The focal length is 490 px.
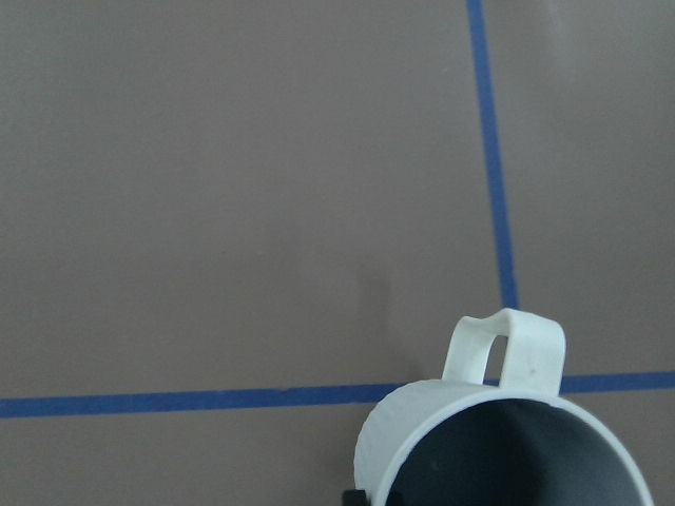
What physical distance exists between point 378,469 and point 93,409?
0.583ft

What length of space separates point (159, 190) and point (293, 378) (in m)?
0.14

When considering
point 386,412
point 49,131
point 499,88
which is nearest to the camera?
point 386,412

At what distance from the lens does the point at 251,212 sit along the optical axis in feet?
0.96

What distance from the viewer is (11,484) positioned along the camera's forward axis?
0.25m

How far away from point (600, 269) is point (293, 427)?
0.21 metres

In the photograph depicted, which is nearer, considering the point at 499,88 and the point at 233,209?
the point at 233,209

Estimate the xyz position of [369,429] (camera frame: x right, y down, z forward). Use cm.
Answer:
(1.3, 7.2, 20.4)

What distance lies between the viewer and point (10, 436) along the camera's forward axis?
0.841ft

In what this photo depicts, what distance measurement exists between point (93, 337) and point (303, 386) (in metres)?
0.12

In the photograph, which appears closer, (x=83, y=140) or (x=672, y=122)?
(x=83, y=140)

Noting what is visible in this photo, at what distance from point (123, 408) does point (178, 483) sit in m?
0.05

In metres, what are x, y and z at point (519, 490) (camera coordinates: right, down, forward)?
(0.074, 0.096, 0.201)

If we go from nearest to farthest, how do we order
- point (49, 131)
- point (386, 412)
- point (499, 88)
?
point (386, 412)
point (49, 131)
point (499, 88)

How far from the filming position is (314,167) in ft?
0.99

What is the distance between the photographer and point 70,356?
26.7 cm

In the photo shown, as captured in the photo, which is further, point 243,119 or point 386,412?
point 243,119

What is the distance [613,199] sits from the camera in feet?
1.05

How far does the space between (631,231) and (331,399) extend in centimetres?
21.9

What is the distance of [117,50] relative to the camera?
304 millimetres

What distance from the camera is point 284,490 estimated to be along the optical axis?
0.870 feet

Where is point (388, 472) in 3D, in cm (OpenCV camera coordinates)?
(1.6, 6.7, 15.2)

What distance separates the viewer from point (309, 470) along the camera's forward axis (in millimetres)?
268
